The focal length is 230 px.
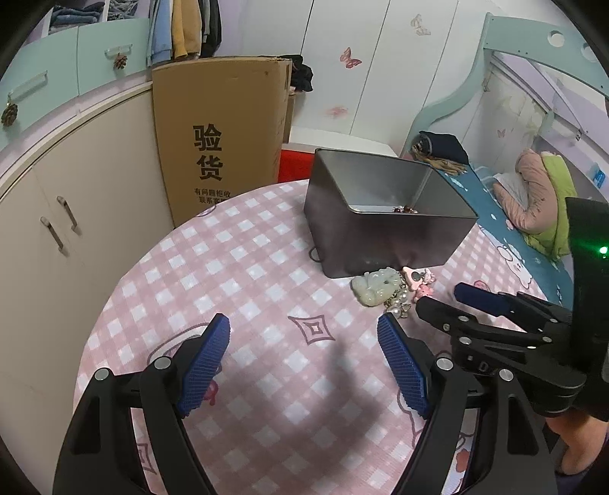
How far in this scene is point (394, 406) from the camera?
12.8 centimetres

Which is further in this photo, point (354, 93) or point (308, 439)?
point (354, 93)

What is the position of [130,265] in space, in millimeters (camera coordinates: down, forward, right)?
(37, 687, -642)

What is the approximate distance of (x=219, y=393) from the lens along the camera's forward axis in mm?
120

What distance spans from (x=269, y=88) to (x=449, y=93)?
126.3 cm

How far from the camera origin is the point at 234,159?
75.5cm

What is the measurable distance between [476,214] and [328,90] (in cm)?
134.8

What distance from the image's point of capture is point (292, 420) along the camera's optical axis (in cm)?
11.7

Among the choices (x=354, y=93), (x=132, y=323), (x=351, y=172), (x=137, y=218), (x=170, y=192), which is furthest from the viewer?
(x=354, y=93)

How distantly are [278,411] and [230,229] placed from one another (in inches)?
6.28

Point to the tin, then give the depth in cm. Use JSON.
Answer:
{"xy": [381, 236], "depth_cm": 16.4}

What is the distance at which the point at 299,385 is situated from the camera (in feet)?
0.435

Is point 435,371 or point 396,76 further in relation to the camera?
point 396,76

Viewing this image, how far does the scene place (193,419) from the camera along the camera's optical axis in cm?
10.4

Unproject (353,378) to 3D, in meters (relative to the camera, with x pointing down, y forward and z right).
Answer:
(0.082, 0.140, 0.032)

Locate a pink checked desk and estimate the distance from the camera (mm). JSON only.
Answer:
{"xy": [267, 267], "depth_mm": 190}

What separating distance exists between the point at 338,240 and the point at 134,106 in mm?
802

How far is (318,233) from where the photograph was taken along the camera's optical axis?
200mm

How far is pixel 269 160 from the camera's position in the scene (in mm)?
780
